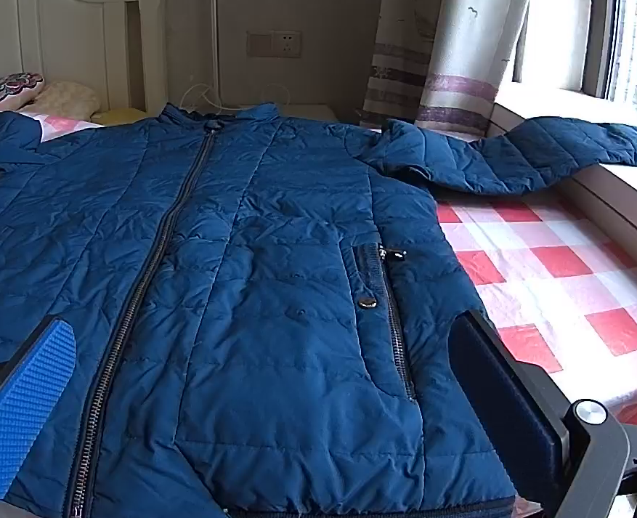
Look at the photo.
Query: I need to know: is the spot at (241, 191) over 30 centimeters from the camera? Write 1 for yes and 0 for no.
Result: 1
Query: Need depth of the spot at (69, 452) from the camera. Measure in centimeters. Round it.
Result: about 20 centimeters
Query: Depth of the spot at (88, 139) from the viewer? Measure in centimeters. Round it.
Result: about 60 centimeters
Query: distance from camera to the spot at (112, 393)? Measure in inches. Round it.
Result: about 9 inches
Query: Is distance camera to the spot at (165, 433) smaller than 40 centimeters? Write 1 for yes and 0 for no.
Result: 1
